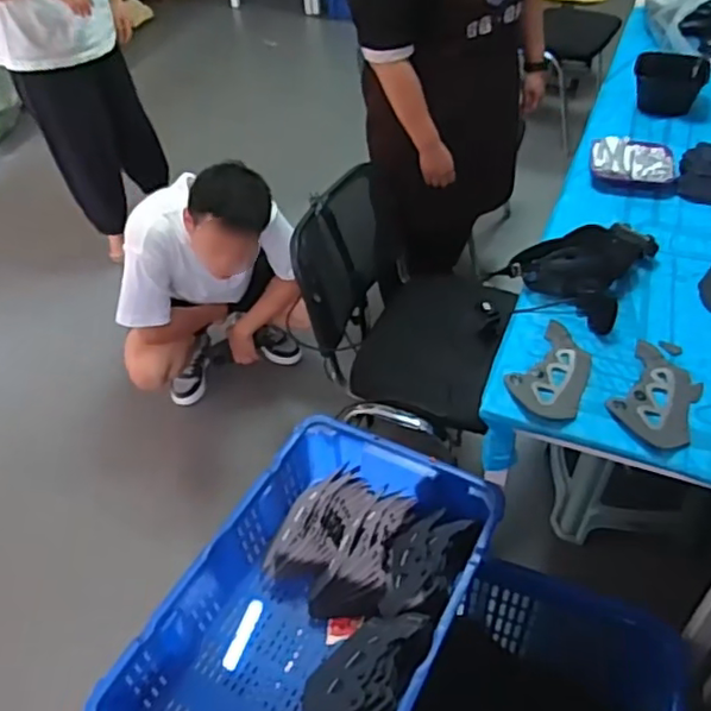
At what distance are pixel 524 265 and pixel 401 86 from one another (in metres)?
0.628

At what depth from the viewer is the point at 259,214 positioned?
1640mm

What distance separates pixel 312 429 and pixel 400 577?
0.340 metres

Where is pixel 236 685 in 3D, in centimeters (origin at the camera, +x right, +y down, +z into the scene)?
(-20.9, 57.8, 123.2)

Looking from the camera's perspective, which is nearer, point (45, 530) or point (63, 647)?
point (63, 647)

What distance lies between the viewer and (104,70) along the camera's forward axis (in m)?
2.348

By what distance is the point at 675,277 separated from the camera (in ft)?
4.620

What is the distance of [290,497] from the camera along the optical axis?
57.66 inches

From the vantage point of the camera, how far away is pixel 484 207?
212.4 centimetres

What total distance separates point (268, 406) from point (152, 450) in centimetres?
37.5

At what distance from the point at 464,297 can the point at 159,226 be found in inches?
37.41

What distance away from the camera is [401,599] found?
125.5 cm

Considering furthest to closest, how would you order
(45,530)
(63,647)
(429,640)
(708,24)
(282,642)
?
(708,24), (45,530), (63,647), (282,642), (429,640)

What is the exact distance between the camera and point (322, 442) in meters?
1.448

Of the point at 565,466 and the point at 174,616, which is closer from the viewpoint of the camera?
the point at 174,616

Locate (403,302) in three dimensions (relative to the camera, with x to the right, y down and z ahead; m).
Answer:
(0.148, -0.163, 2.155)

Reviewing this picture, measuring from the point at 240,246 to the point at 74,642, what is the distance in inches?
41.54

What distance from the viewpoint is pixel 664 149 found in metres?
1.746

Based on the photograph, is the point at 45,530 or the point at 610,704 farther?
the point at 45,530

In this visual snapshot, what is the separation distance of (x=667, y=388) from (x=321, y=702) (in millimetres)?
782

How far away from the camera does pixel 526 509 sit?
2.064 metres

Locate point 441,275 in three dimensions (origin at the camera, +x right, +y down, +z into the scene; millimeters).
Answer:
(271, -252, 2196)

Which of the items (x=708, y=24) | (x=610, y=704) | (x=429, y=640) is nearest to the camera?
(x=429, y=640)
